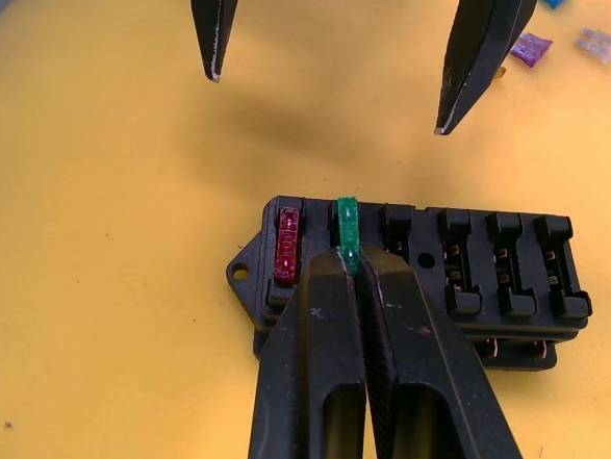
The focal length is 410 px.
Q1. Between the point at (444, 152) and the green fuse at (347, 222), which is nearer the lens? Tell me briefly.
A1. the green fuse at (347, 222)

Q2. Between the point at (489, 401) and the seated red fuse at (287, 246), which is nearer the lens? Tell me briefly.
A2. the point at (489, 401)

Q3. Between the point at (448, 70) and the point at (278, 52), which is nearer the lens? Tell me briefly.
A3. the point at (448, 70)

